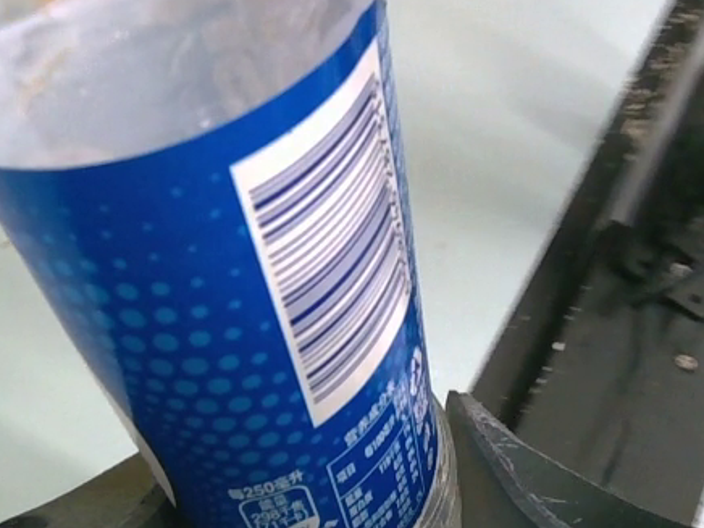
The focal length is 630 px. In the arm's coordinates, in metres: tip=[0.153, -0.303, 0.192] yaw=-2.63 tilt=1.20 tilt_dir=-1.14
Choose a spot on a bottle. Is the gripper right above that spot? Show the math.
Bottle: at (168, 113)
Going straight down, the gripper lands at: (343, 407)
Offset right in the image: about -0.035 m
Offset up in the image: about 0.006 m
Image right, in the arm's axes = (cos(yaw), sin(yaw)) = (cos(-2.63), sin(-2.63)) = (-0.872, -0.490)
Image up, in the arm's axes = (-sin(yaw), cos(yaw)) = (0.490, -0.872)
Move = offset right * image right + offset up * image up = -0.035 * (-0.872, -0.490) + 0.006 * (0.490, -0.872) = (0.033, 0.012) m
New position = tip + move = (0.153, -0.303) + (0.033, 0.012) = (0.186, -0.291) m
Length of the move = sqrt(0.033^2 + 0.012^2) = 0.035 m
Lined up (within 0.02 m)? 0.035 >= 0.02, so no
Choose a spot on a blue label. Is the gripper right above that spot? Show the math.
Blue label: at (225, 272)
Going straight down, the gripper lands at: (343, 407)
Offset right in the image: about -0.029 m
Offset up in the image: about -0.004 m
Image right, in the arm's axes = (cos(yaw), sin(yaw)) = (cos(-2.63), sin(-2.63)) = (-0.872, -0.490)
Image up, in the arm's axes = (-sin(yaw), cos(yaw)) = (0.490, -0.872)
Move = offset right * image right + offset up * image up = -0.029 * (-0.872, -0.490) + (-0.004) * (0.490, -0.872) = (0.023, 0.018) m
New position = tip + move = (0.153, -0.303) + (0.023, 0.018) = (0.176, -0.285) m
Length of the move = sqrt(0.023^2 + 0.018^2) = 0.029 m
Lined up (within 0.02 m)? 0.029 >= 0.02, so no
